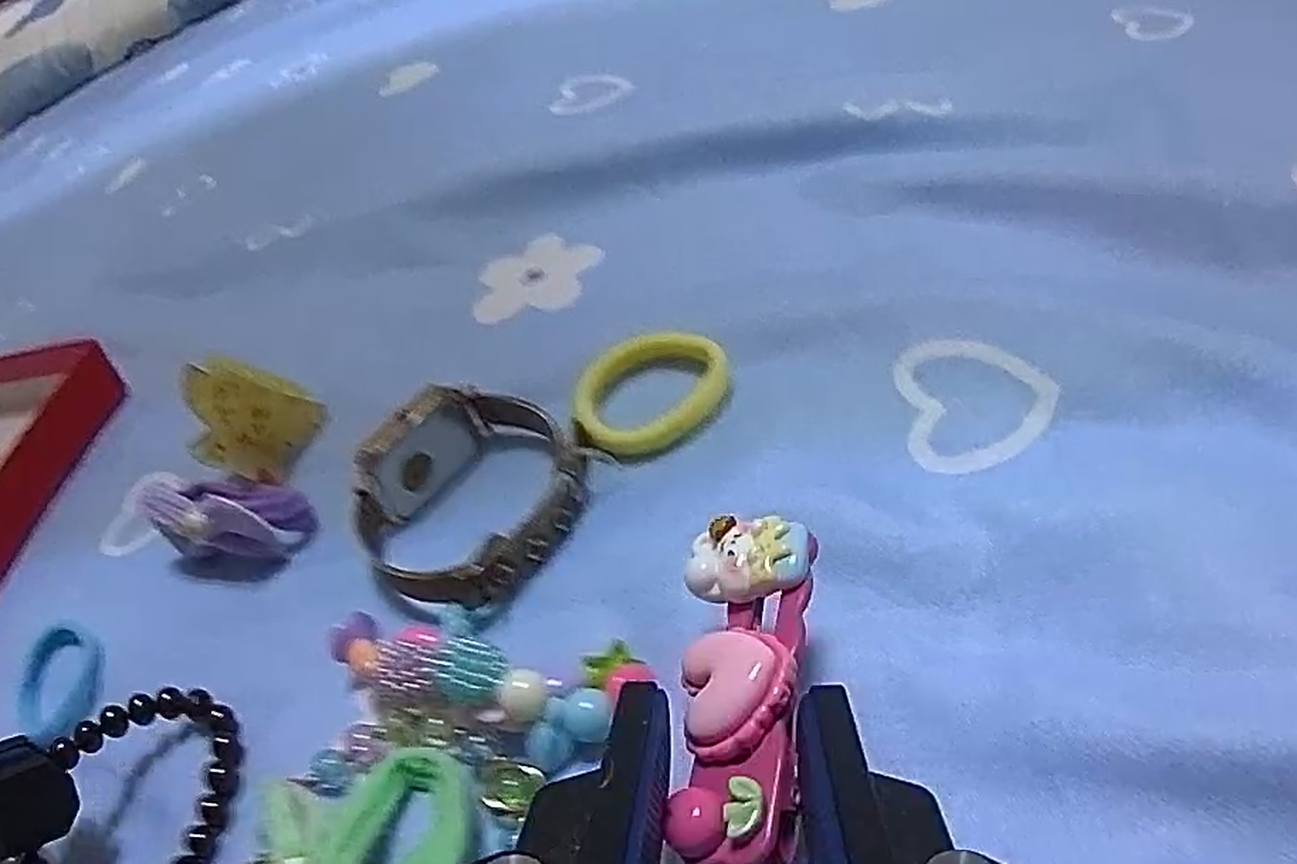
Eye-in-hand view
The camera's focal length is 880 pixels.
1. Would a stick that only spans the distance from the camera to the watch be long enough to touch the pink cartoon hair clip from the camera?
yes
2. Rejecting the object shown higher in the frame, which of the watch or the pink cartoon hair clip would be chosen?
the pink cartoon hair clip
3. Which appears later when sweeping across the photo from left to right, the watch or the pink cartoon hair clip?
the pink cartoon hair clip
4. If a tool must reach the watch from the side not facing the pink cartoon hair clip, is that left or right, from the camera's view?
left
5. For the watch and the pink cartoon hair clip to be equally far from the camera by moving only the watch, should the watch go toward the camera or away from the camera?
toward the camera
